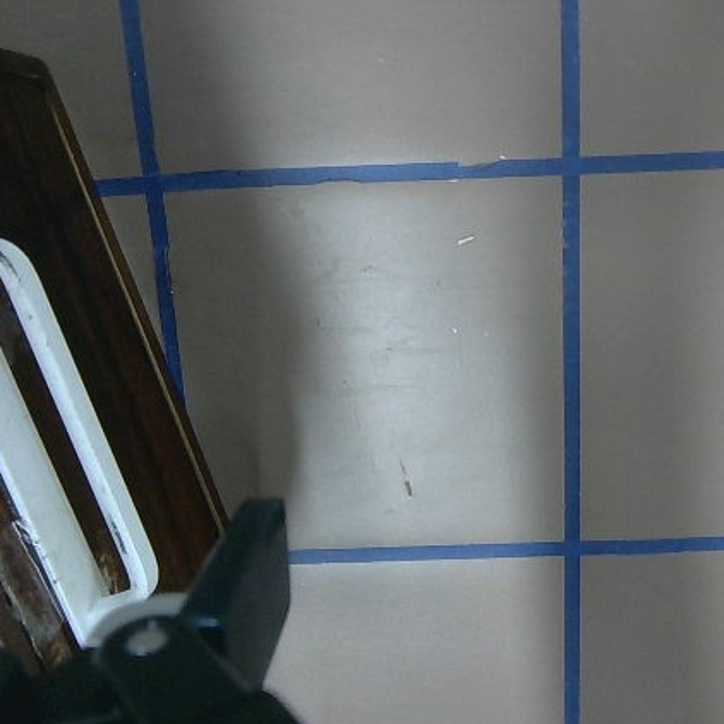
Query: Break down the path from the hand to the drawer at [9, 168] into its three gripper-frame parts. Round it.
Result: Approximately 9 inches left, 2 inches up and 9 inches forward.
